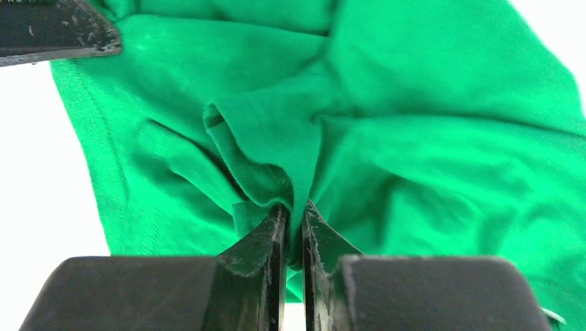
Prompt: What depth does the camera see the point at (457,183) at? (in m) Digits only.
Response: 0.198

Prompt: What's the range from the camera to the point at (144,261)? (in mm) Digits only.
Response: 34

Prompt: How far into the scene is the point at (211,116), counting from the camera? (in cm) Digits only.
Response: 15.9

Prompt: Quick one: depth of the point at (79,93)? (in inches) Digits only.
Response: 6.6

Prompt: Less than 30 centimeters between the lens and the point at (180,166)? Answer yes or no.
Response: yes

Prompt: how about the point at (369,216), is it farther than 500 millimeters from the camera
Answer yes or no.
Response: no

